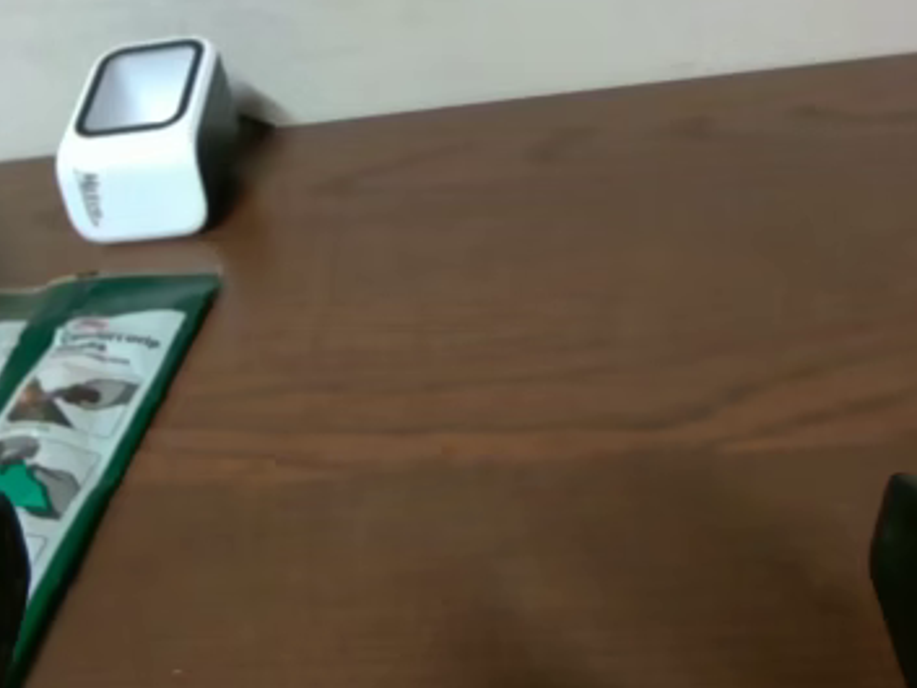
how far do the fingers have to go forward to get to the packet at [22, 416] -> about 22.5 centimetres
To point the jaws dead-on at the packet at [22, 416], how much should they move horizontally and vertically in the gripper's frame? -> left: 17.8 centimetres, then down: 14.2 centimetres
